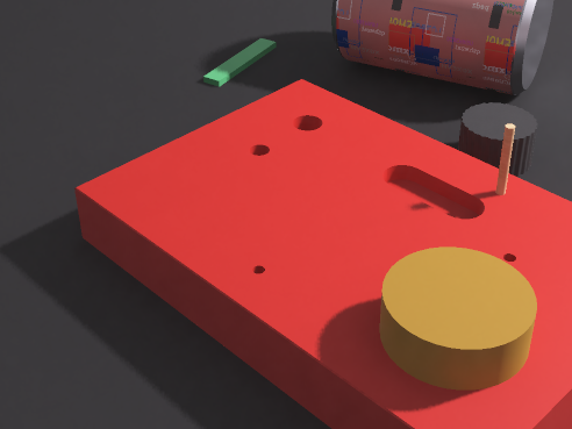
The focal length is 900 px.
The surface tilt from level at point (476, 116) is 0°.
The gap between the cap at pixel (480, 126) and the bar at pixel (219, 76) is 14.5 cm.
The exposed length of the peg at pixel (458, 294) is 1.8 cm.
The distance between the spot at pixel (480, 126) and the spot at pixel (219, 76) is 16.3 cm.
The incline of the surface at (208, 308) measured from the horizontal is 90°.
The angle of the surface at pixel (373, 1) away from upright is 24°.
